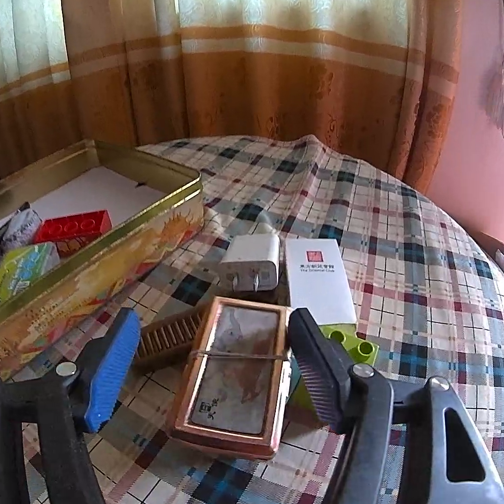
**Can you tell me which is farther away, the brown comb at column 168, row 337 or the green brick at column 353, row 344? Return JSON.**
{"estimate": "brown comb"}

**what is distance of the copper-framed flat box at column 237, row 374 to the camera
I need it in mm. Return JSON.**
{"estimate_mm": 103}

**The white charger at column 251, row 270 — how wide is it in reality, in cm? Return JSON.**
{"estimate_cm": 3.6}

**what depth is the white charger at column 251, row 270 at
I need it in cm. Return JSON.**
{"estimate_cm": 17.2}

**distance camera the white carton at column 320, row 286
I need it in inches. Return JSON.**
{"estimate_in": 6.4}

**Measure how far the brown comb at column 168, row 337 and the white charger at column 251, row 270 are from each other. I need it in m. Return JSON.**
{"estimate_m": 0.064}

